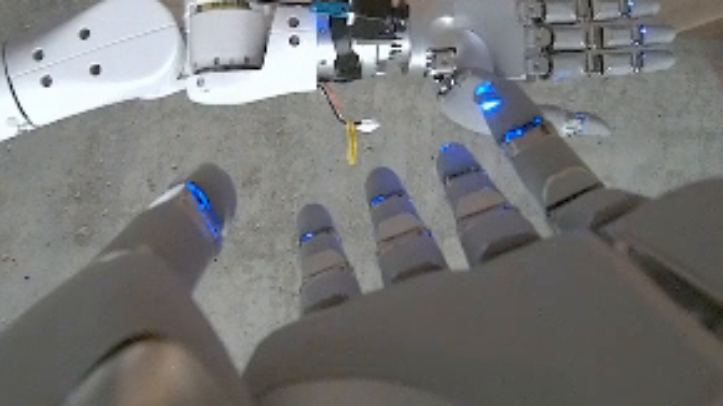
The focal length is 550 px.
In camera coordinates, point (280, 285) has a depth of 88.0cm.
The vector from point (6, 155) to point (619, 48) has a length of 80.7cm.
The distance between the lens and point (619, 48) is 46.2cm.
